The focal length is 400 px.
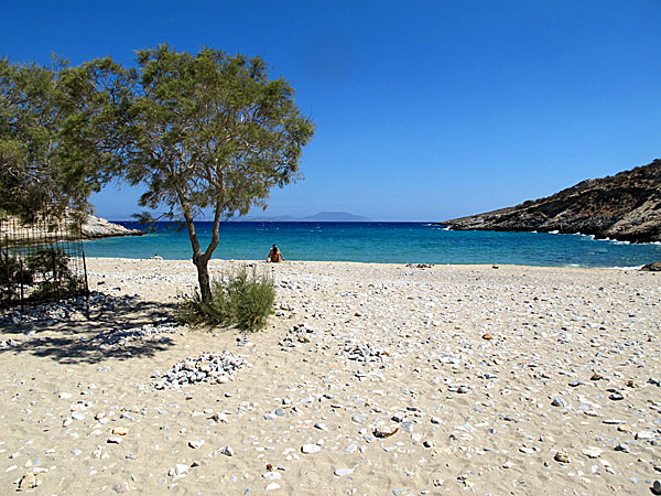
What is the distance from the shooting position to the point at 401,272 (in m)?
23.1

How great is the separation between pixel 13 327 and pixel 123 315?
2359 mm

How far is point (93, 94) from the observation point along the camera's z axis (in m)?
8.21

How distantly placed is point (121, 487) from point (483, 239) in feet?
202

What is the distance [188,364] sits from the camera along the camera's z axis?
24.0 feet

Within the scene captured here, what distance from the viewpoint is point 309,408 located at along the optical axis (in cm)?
582

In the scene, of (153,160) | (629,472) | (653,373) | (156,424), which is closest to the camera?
(629,472)

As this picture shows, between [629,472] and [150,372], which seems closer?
[629,472]

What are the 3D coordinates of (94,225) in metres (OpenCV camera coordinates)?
(-42.44, -4.06, 71.19)

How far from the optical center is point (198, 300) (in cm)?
1051

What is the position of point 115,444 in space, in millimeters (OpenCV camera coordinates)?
(-2649, 2419, 4875)

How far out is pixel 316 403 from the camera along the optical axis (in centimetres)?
596

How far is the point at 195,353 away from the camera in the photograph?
26.7 feet

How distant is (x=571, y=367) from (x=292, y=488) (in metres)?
5.66

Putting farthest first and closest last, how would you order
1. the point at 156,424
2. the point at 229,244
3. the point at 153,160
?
the point at 229,244
the point at 153,160
the point at 156,424

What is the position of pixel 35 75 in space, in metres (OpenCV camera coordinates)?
(-7.80, -4.56, 10.49)

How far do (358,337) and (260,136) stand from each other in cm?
494

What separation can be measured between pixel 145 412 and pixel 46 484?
161 cm

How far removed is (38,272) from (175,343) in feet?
22.5

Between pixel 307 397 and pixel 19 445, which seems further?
pixel 307 397

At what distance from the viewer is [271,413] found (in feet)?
18.6

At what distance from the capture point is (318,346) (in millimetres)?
8398

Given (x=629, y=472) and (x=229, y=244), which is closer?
(x=629, y=472)
